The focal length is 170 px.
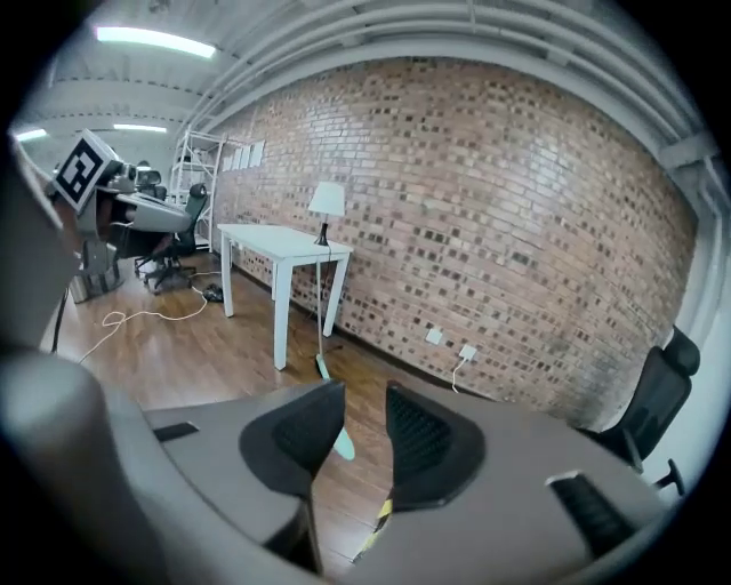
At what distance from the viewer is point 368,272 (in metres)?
1.165

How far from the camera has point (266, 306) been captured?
1.473 meters

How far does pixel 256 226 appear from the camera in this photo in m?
1.111

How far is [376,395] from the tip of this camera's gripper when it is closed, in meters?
1.035

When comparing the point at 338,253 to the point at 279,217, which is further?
the point at 279,217

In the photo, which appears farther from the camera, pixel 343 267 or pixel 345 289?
pixel 345 289

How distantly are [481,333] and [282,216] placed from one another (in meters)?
1.775

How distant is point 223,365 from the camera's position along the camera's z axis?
2.660ft

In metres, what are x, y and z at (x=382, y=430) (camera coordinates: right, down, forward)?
(0.089, 0.727, 0.753)

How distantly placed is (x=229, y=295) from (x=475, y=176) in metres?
1.837

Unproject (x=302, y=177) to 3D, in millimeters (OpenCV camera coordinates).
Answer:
(-507, -917, 1193)

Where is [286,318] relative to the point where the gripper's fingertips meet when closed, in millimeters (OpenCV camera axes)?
(-405, 88, 739)

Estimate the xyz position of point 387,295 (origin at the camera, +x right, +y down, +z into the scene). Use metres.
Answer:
(0.152, 0.027, 1.140)

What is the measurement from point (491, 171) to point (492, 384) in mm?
1320

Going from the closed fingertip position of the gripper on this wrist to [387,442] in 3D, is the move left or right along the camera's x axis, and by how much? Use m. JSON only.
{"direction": "right", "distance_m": 0.121}

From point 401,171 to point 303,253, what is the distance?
752 millimetres

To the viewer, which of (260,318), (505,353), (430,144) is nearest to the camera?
(430,144)

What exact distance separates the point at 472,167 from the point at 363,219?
725 millimetres

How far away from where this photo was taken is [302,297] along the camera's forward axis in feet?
4.899

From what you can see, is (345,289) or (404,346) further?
(345,289)

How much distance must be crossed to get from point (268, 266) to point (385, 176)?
137.5 centimetres

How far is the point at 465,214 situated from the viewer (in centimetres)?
82.1

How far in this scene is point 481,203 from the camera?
76.8 cm

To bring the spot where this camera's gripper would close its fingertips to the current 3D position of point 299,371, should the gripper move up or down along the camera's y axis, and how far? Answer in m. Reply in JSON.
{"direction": "down", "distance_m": 0.446}

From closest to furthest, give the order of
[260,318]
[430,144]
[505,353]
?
[430,144]
[505,353]
[260,318]

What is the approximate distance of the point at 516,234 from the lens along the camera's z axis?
0.722m

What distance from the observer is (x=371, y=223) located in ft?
3.522
